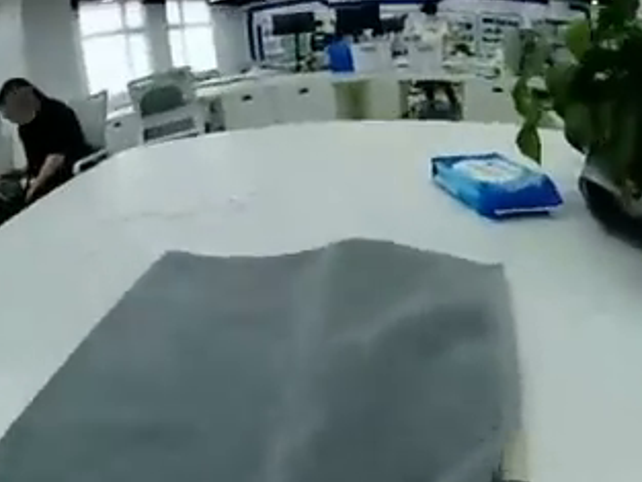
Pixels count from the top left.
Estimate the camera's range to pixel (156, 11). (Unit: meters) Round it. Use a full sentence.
From the lens, pixel (156, 11) is about 5.14 meters away.
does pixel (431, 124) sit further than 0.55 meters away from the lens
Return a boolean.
True
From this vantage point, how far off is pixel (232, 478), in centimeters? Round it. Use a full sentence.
From where the picture was taken, pixel (232, 478) is about 20 centimeters away.
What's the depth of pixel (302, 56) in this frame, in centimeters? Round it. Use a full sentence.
From where the picture was taken, pixel (302, 56) is about 518 centimeters away.
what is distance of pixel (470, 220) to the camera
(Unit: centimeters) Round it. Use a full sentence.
From the lens, pixel (470, 220) is about 47 centimeters away.
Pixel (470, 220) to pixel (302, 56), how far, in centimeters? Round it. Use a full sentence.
The segment joining pixel (470, 220) and pixel (302, 56) has a length of 528 centimeters.
